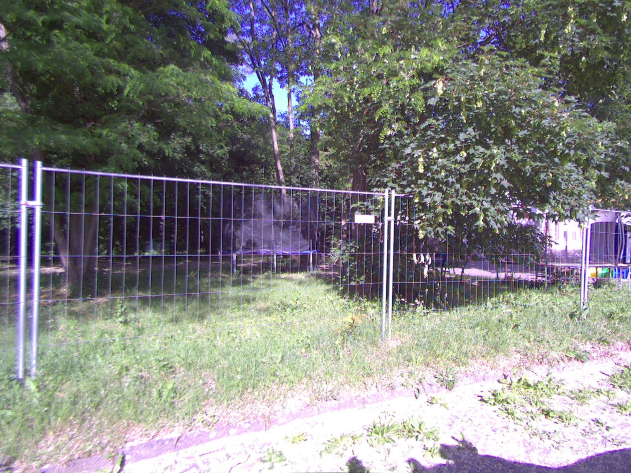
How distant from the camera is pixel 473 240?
777cm

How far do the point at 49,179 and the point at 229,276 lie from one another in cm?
501

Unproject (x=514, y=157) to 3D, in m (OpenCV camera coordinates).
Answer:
(2.30, -0.88, 4.38)

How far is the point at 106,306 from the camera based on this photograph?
7.14 meters

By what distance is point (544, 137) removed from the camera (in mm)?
4230

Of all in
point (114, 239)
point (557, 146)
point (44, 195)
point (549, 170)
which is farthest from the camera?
point (114, 239)

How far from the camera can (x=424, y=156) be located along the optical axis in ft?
15.7

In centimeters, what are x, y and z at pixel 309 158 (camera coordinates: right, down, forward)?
(-24, -365, 1898)

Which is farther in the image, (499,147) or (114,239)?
(114,239)

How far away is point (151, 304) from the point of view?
7193mm

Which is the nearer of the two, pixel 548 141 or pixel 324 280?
pixel 548 141

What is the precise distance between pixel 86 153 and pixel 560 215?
914cm

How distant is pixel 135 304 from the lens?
7319mm

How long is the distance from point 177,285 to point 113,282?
1.52 m

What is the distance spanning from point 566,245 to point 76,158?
492 inches

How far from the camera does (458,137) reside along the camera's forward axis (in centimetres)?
471

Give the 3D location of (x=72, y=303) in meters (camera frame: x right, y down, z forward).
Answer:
(-4.46, 1.19, 7.44)

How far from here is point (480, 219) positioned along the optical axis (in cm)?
439

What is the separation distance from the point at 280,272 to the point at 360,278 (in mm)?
5509

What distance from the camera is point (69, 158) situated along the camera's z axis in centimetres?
895

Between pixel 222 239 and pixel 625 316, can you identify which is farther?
pixel 222 239

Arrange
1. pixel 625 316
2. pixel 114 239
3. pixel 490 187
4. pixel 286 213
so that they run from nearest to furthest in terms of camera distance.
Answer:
pixel 490 187 → pixel 625 316 → pixel 286 213 → pixel 114 239

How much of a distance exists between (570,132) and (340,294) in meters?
5.31
